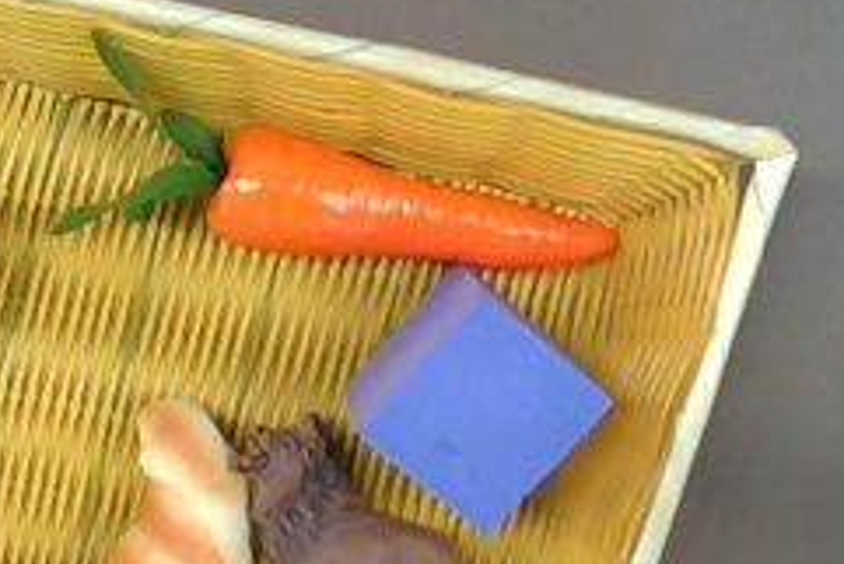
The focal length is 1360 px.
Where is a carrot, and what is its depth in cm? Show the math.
Pixel: (288, 194)
Endpoints: (181, 153), (613, 245)
Apparent span = √((613 - 181)² + (245 - 153)²) = 442 px
Real span ≈ 15.3 cm
Distance from the camera = focal length × real span / apparent span = 1360 × 15.3 / 442 = 47.1 cm
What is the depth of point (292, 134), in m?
0.467
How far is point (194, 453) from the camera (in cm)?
48.5
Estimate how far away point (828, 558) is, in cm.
51.8
